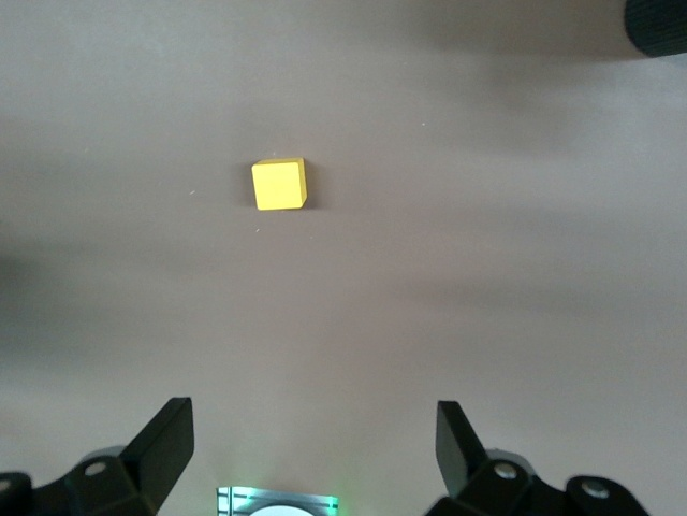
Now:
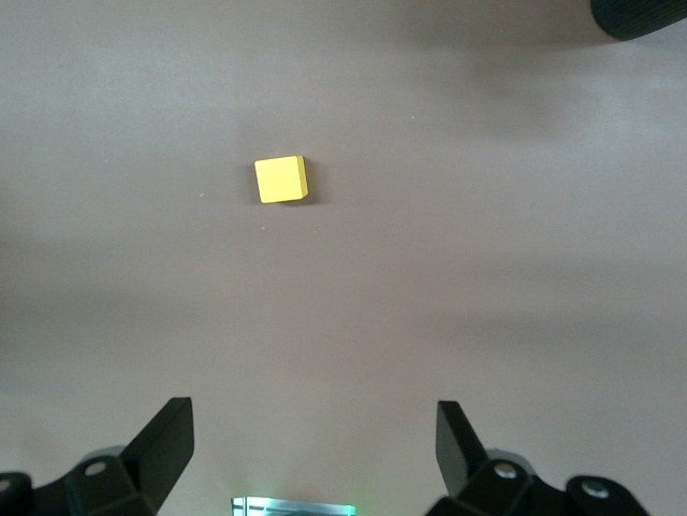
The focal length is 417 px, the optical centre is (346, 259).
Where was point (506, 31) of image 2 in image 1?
[531, 37]
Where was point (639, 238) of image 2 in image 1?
[640, 260]
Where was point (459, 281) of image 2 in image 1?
[457, 293]
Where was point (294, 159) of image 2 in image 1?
[295, 165]
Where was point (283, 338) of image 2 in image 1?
[275, 340]
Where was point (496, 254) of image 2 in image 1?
[497, 269]
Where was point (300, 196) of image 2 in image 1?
[299, 204]
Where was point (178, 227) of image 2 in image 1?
[166, 224]
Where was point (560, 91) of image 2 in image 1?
[581, 107]
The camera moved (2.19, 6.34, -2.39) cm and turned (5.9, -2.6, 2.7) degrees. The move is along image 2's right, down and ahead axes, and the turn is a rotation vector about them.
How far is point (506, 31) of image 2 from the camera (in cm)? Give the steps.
In image 1: (531, 37)
Lens distortion: small
Corrected for the turn = (531, 37) rotated by (-5.9, 2.6, -2.7) degrees = (535, 77)
Shift in y = 77 - 31 = 46 px
Pixels from centre = 77 - 259 = -182 px
Depth = (focal length * move down - pixels from centre * move ahead) / shift = (417 * 6.34 - (-182) * (-2.39)) / 46 = (2643.78 - 434.98) / 46 = 2208.8 / 46 = 48.0 cm
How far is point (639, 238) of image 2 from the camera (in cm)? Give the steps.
In image 1: (640, 260)
Lens distortion: small
Corrected for the turn = (640, 260) rotated by (-5.9, 2.6, -2.7) degrees = (671, 289)
Shift in y = 289 - 238 = 51 px
Pixels from centre = 289 - 259 = 30 px
Depth = (focal length * move down - pixels from centre * move ahead) / shift = (417 * 6.34 - 30 * (-2.39)) / 51 = (2643.78 - (-71.7)) / 51 = 2715.48 / 51 = 53.2 cm
